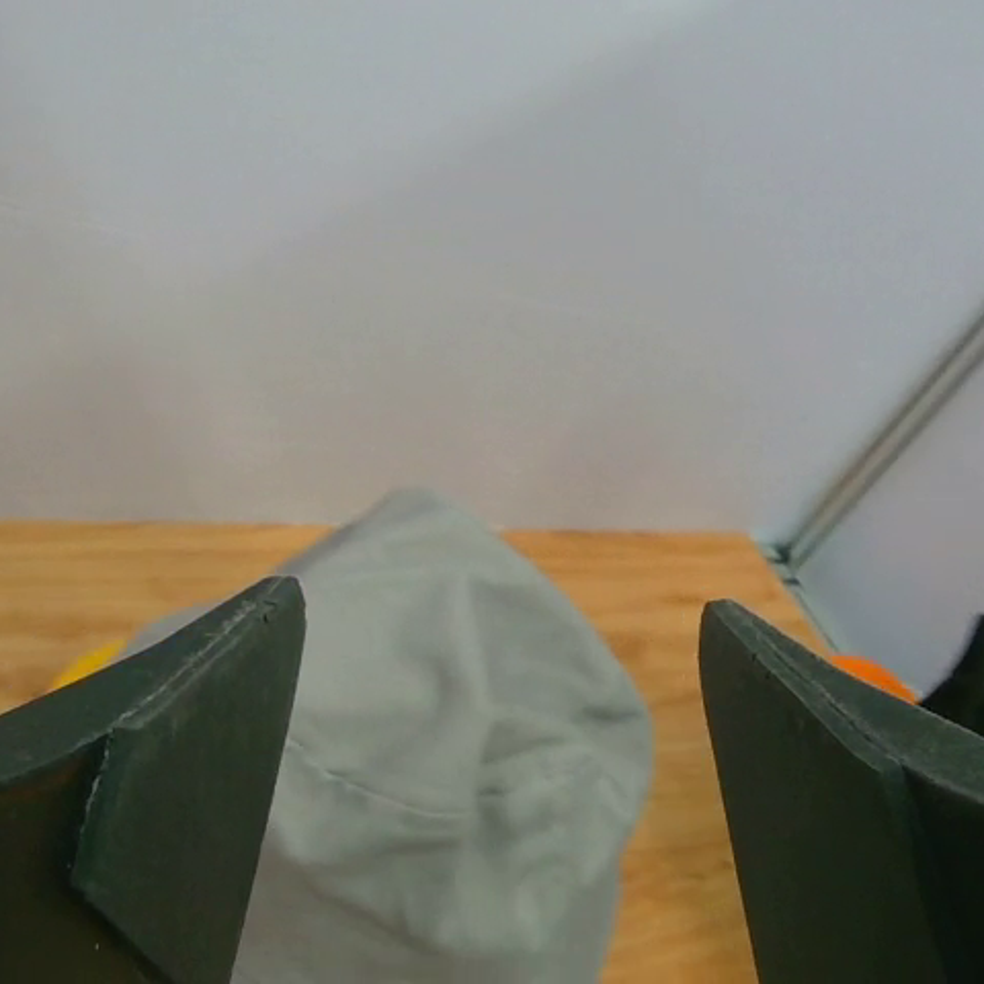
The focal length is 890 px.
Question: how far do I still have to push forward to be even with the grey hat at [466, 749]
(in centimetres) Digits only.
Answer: 2.0

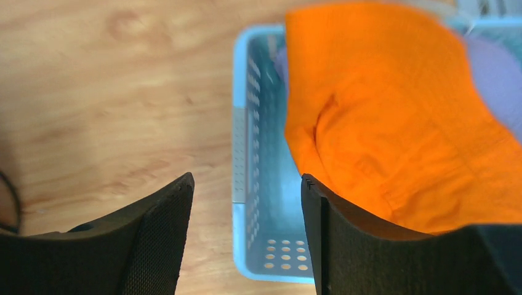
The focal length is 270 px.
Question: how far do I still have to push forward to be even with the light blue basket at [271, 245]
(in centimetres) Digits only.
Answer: 1.5

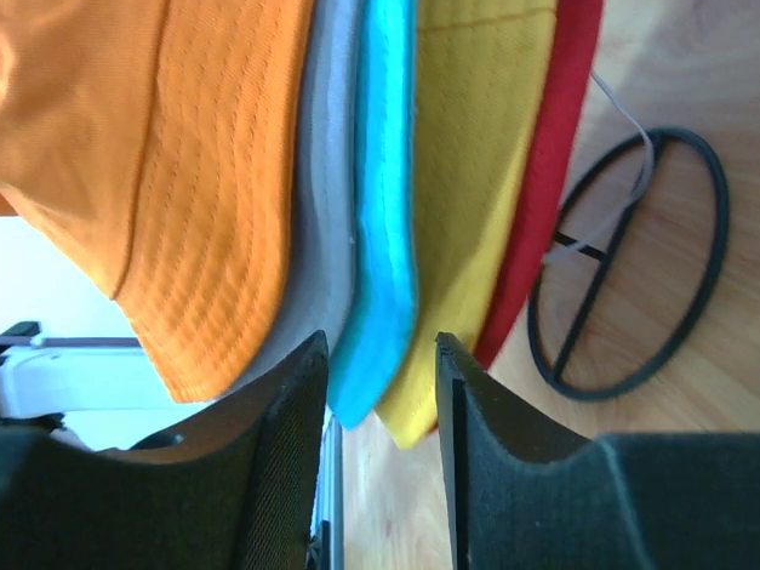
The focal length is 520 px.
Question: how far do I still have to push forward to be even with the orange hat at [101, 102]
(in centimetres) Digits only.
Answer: 5.5

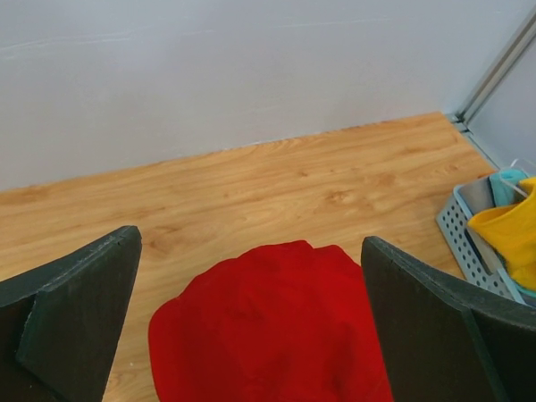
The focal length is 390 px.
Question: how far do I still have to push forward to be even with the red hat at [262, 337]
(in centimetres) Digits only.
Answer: 1.7

